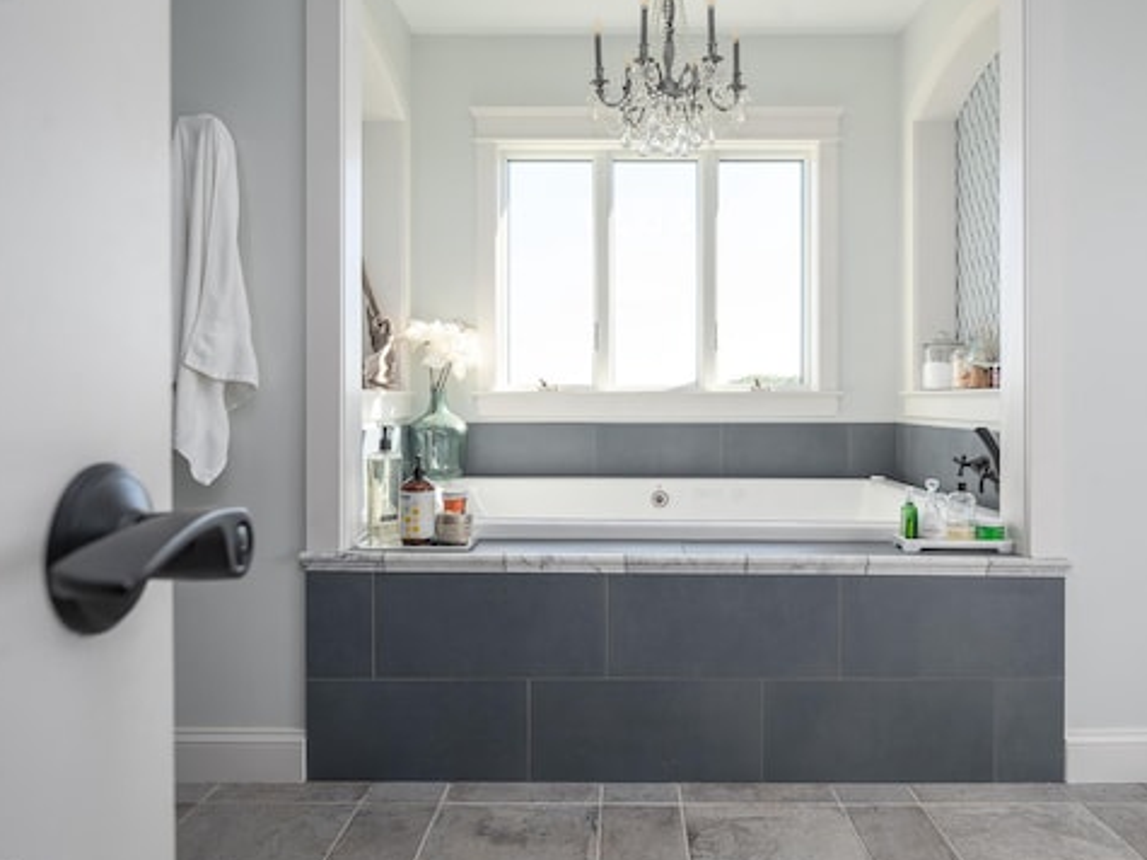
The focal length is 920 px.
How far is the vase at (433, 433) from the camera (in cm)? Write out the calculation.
Opposite edges: (442, 386), (433, 481)
True size ≈ 38.3 cm
Size in pixels = √((442 − 433)² + (481 − 386)²) = 95 px
Depth = focal length × true size / size in pixels = 920 × 38.3 / 95 = 370.9 cm
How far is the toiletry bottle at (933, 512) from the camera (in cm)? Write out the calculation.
Opposite edges: (932, 477), (932, 538)
True size ≈ 17.0 cm
Size in pixels = 538 − 477 = 61 px
Depth = focal length × true size / size in pixels = 920 × 17.0 / 61 = 256.4 cm
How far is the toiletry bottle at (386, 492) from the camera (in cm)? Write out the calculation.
Opposite edges: (384, 424), (384, 545)
True size ≈ 36.3 cm
Size in pixels = 545 − 424 = 121 px
Depth = focal length × true size / size in pixels = 920 × 36.3 / 121 = 276.0 cm
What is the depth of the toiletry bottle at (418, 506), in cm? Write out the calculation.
Opposite edges: (418, 456), (417, 545)
True size ≈ 24.5 cm
Size in pixels = √((418 − 417)² + (545 − 456)²) = 89 px
Depth = focal length × true size / size in pixels = 920 × 24.5 / 89 = 253.3 cm
